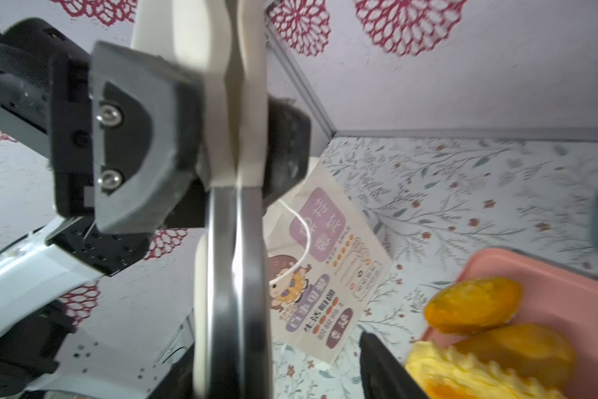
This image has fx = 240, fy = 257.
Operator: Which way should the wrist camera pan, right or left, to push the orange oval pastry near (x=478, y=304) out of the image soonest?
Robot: Left
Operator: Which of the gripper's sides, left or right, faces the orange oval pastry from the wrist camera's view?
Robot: Right
